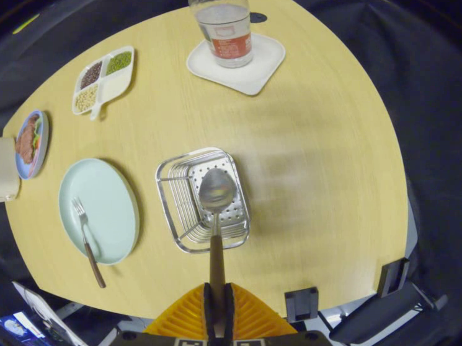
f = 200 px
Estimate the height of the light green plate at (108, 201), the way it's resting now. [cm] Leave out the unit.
1.9

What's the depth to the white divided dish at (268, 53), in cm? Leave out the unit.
21.2

